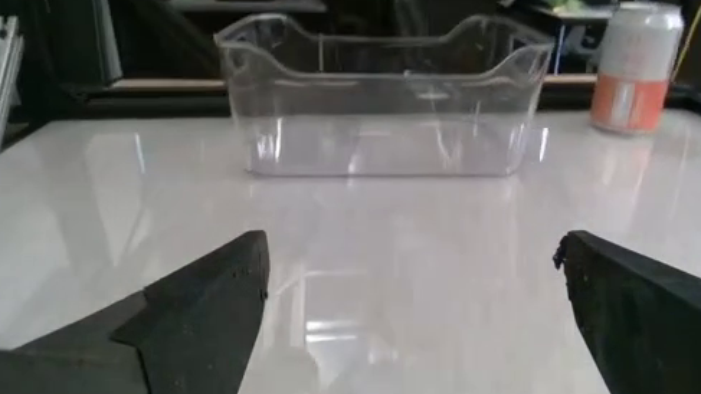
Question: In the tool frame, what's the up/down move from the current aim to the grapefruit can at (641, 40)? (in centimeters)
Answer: Up 1.6 cm.

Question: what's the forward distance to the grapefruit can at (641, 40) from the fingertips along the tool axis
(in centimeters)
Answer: Approximately 34.8 cm.

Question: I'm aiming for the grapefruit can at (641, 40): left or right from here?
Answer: Right.

